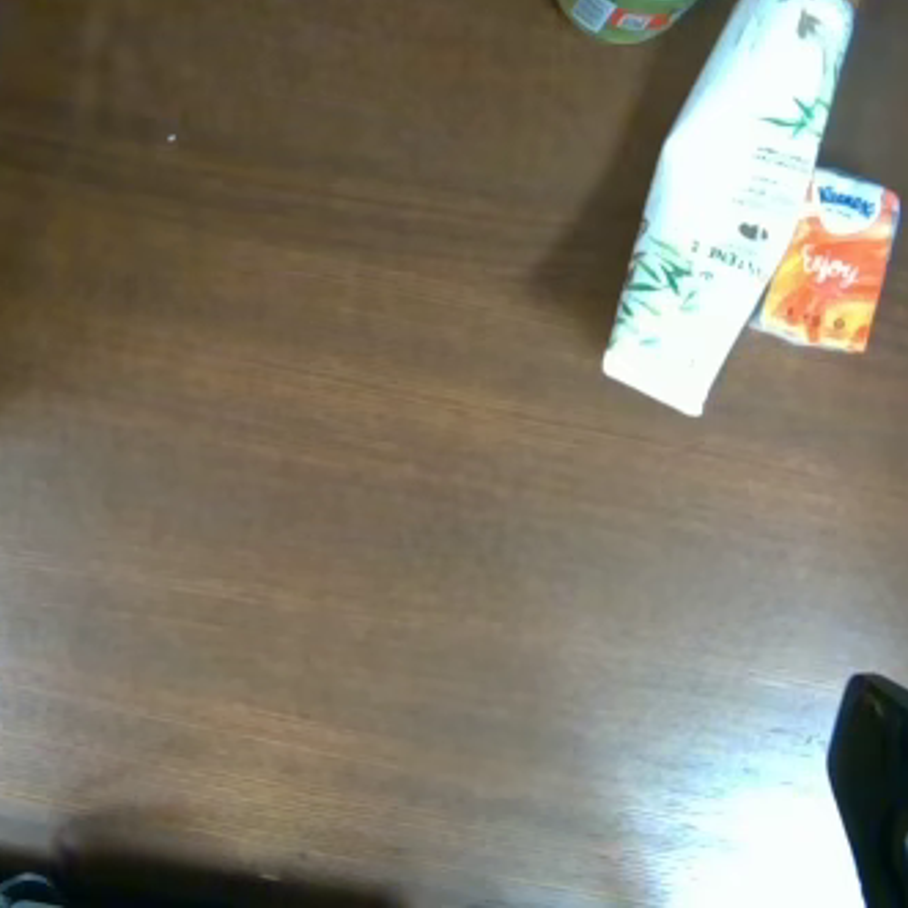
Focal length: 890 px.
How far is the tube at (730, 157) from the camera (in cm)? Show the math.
True span ≈ 6.3 cm
Edge pixels: (670, 137), (808, 183)
Span in the image = √((808 - 670)² + (183 - 137)²) = 145 px
Distance from the camera = focal length × true span / span in the image = 890 × 6.3 / 145 = 38.7 cm
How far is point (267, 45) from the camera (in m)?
0.41
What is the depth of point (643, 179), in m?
0.42
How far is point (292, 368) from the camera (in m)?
0.42
